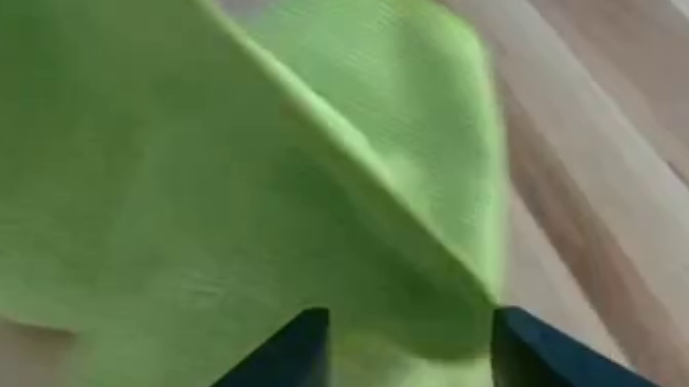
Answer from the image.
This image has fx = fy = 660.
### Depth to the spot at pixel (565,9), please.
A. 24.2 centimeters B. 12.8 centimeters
A. 24.2 centimeters

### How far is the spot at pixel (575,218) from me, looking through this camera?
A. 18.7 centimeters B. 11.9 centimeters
A. 18.7 centimeters

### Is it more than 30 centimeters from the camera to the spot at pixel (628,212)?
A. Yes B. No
B. No

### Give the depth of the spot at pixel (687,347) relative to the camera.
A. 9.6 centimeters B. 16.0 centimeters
B. 16.0 centimeters

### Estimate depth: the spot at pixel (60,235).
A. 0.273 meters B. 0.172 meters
B. 0.172 meters

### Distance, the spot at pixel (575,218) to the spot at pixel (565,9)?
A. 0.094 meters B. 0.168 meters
A. 0.094 meters

